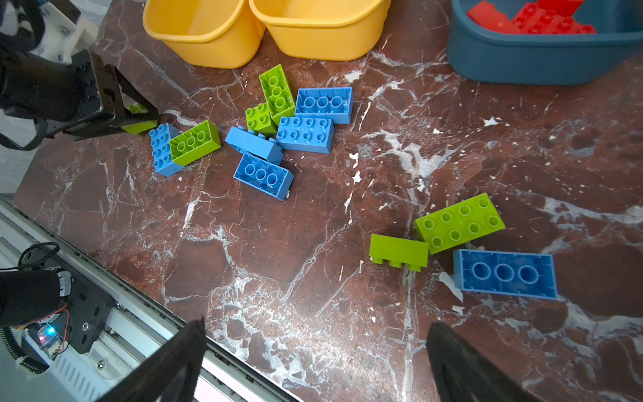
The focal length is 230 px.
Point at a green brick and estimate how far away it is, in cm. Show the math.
Position in the image: (193, 144)
Edges: (171, 155), (217, 131)
Apparent size = sqrt((217 - 171)**2 + (155 - 131)**2) = 52 px
Actual size ~ 7.1 cm
Depth = focal length * actual size / apparent size = 230 * 7.1 / 52 = 31.4 cm
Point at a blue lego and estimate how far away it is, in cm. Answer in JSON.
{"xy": [514, 274], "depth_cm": 18.5}
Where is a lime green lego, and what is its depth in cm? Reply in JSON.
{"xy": [470, 219], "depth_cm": 20.0}
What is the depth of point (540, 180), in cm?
20.8
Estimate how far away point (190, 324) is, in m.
0.09
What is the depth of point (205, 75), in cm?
34.9
